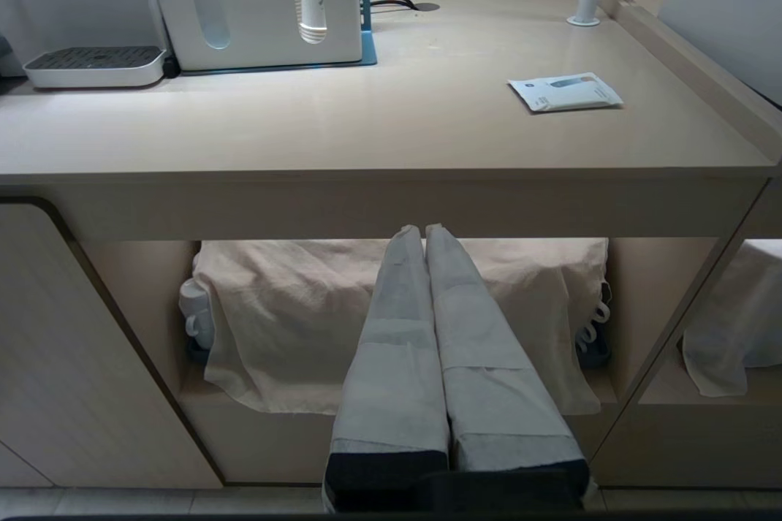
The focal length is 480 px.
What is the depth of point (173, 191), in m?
0.541
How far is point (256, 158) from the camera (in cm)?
53.7
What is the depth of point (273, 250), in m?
0.875
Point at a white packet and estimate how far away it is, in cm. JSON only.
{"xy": [552, 93], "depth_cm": 62.7}
